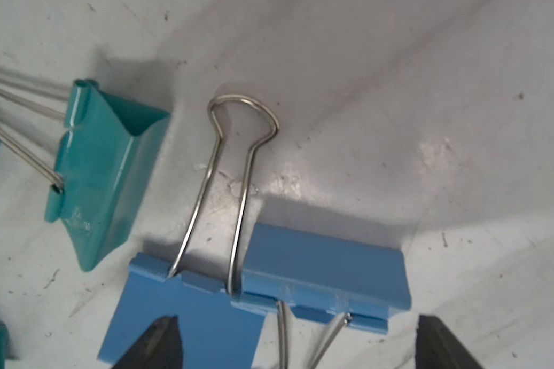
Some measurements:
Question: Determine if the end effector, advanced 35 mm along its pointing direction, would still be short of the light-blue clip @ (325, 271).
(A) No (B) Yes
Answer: (A)

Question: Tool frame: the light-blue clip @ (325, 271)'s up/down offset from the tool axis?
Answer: up 5 mm

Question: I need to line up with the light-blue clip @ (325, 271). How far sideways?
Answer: right 7 mm

